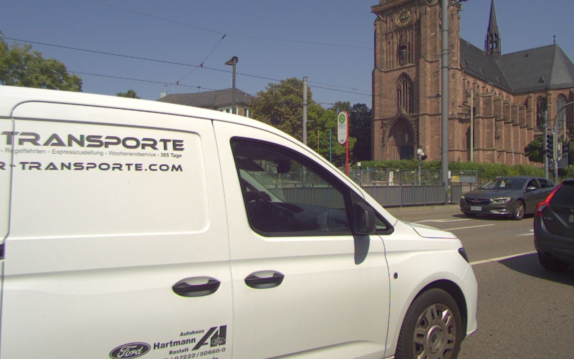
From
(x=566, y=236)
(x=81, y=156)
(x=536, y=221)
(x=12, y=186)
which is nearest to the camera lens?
(x=12, y=186)

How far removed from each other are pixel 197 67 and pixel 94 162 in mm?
664

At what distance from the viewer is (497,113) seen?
75.2 m

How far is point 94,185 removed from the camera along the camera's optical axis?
5.36ft

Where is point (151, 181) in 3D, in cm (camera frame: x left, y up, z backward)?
(61, -1, -167)

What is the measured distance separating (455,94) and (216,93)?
79.6 metres

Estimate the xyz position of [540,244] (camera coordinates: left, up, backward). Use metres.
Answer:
(-3.50, -0.85, -5.55)

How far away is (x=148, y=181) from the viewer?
5.45 feet

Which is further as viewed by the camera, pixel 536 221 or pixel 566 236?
pixel 536 221

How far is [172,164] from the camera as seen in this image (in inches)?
69.3

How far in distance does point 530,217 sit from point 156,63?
19.0ft

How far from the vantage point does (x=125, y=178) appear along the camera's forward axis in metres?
1.62

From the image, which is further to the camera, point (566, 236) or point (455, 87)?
point (455, 87)

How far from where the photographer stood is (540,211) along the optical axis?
5.76 m

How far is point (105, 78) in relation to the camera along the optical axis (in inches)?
66.4

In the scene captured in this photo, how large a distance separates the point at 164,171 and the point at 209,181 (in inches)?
8.6

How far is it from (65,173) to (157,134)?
43cm

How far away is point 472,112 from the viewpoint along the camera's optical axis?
7191 cm

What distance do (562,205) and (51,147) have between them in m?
6.16

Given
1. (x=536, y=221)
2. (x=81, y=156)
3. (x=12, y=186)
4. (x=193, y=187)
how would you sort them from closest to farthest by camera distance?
(x=12, y=186) → (x=81, y=156) → (x=193, y=187) → (x=536, y=221)

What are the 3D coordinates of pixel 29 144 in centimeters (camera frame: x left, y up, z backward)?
(107, 14, -153)

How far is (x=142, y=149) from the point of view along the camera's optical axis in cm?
173

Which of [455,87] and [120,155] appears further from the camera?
[455,87]
